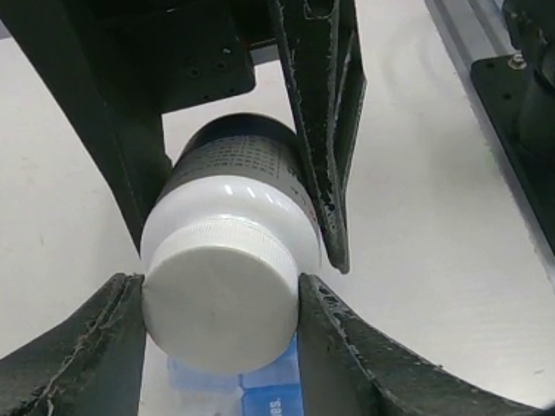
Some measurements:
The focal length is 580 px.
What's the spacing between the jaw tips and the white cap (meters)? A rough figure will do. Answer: 0.01
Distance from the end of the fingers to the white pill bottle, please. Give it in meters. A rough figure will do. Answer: 0.02
